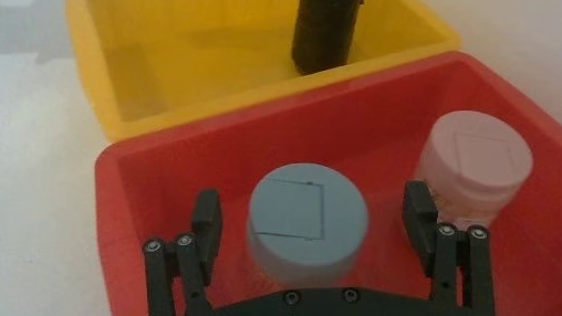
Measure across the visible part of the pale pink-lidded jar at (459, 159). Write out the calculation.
True span ≈ 4.7 cm
Edges: (429, 136), (511, 198)
Apparent span = √((511 − 429)² + (198 − 136)²) = 103 px
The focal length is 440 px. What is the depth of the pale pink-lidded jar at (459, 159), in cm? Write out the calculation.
Depth = focal length × true span ÷ apparent span = 440 × 4.7 ÷ 103 = 20.1 cm
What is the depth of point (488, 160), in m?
0.20
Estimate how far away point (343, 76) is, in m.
0.26
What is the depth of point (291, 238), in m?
0.17
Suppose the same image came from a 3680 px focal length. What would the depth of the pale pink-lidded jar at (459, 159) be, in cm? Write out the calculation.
Depth = focal length × true span ÷ apparent span = 3680 × 4.7 ÷ 103 = 167.9 cm
